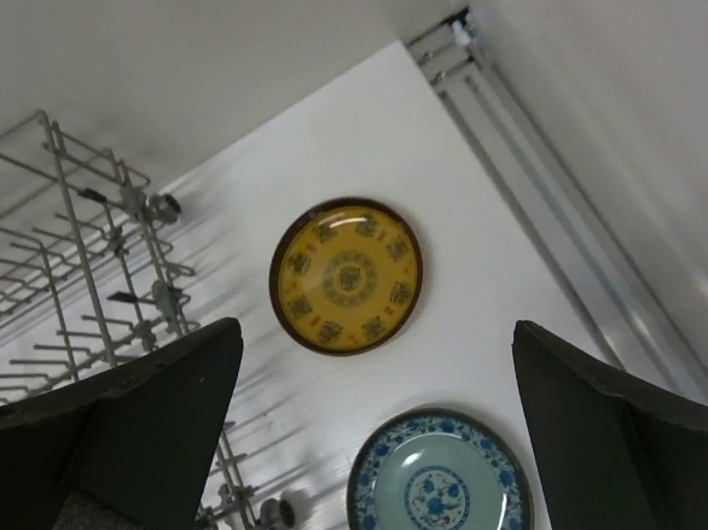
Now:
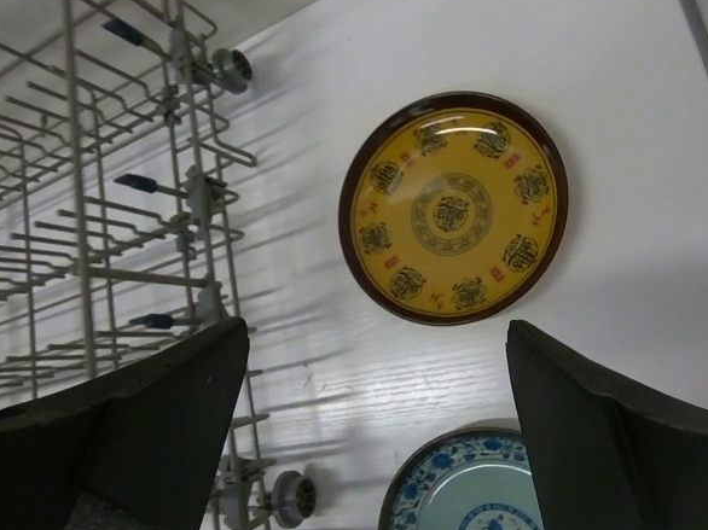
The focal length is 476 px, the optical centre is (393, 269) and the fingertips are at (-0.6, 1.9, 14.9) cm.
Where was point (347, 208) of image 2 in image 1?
[275, 290]
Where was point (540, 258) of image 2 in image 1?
[413, 292]
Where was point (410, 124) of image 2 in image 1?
[309, 224]
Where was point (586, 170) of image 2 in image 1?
[428, 233]
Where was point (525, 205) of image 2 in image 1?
[396, 262]
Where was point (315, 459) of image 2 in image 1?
[287, 486]
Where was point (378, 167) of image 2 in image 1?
[292, 257]
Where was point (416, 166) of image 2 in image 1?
[318, 251]
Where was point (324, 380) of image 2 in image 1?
[281, 423]
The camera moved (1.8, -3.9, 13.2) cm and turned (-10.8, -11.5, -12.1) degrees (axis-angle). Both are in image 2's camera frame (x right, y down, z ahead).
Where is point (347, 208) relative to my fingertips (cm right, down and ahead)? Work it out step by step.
In image 1: (275, 290)
Lens distortion: small
Corrected for the turn = (275, 290) rotated by (10.8, 11.5, 12.1) degrees = (379, 186)
Disparity in x = 379 - 347 = 32 px
Pixels from centre = 379 - 393 = -14 px
Depth = (focal length * move right - pixels from centre * move ahead) / disparity = (476 * 1.8 - (-14) * 13.2) / 32 = (856.8 - (-184.8)) / 32 = 1041.6 / 32 = 32.5 cm
Right of the camera = (x - centre x) * depth / focal length = (347 - 393) * 32.5 / 476 = -3.1 cm
Down from the camera = (y - centre y) * depth / focal length = (208 - 269) * 32.5 / 476 = -4.2 cm
From the fingertips = (right, down, depth) - fingertips = (-3.1, -4.2, 32.5) - (-0.6, 1.9, 14.9) = (-2.5, -6.1, 17.6) cm
Would closing now pinch that exact spot? no
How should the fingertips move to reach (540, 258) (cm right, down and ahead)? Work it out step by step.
In image 1: (413, 292)
Lens distortion: small
Corrected for the turn = (413, 292) rotated by (10.8, 11.5, 12.1) degrees = (515, 216)
Disparity in y = 216 - 258 = -42 px
Pixels from centre = 216 - 269 = -53 px
Depth = (focal length * move down - pixels from centre * move ahead) / disparity = (476 * (-3.9) - (-53) * 13.2) / (-42) = (-1856.4 - (-699.6)) / (-42) = -1156.8 / (-42) = 27.5 cm
Right of the camera = (x - centre x) * depth / focal length = (540 - 393) * 27.5 / 476 = 8.5 cm
Down from the camera = (y - centre y) * depth / focal length = (258 - 269) * 27.5 / 476 = -0.6 cm
From the fingertips = (right, down, depth) - fingertips = (8.5, -0.6, 27.5) - (-0.6, 1.9, 14.9) = (9.1, -2.5, 12.6) cm
Would closing now pinch that exact spot? no
